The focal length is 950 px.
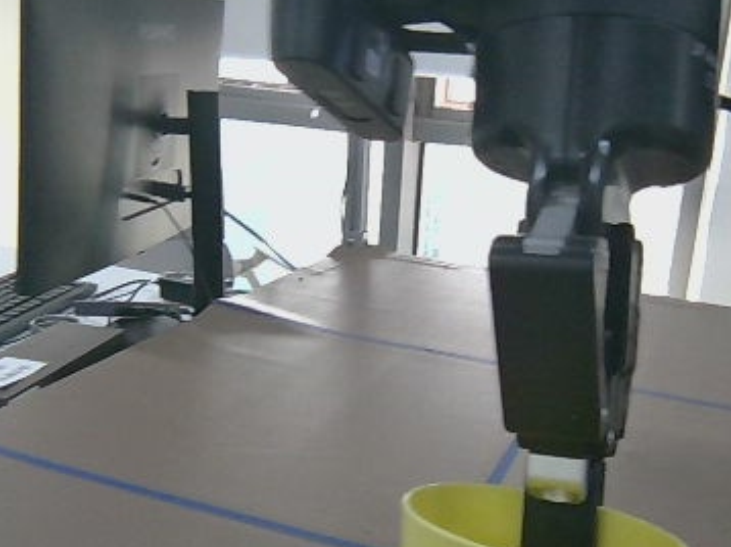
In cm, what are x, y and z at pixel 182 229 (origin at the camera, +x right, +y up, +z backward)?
(-24.2, 5.8, -127.7)

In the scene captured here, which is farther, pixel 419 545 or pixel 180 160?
pixel 180 160

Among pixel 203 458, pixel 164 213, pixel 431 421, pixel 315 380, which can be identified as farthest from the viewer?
pixel 164 213

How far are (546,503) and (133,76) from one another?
91.8 cm

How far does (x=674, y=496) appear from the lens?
707mm

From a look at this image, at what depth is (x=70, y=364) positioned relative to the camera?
987 mm

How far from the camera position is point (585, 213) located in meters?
0.252

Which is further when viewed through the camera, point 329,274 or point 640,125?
point 329,274

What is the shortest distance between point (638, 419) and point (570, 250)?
65.8 centimetres

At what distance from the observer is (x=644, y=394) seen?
914 millimetres

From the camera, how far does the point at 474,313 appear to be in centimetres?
114.0

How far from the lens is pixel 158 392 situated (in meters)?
0.842

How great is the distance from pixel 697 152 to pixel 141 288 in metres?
1.153

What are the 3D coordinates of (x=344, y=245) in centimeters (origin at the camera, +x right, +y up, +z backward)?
(-3.2, 4.1, -142.0)

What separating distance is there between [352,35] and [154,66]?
35.10 inches

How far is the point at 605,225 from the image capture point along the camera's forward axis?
0.262 meters

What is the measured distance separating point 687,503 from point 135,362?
515 millimetres

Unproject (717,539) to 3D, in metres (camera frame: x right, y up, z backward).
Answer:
(0.248, -0.188, -0.648)

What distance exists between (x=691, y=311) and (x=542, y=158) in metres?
1.027

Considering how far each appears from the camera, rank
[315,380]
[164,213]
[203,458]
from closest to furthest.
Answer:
[203,458], [315,380], [164,213]

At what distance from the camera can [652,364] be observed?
39.55 inches

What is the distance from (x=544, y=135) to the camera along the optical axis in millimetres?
268

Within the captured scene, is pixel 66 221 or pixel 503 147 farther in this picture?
pixel 66 221
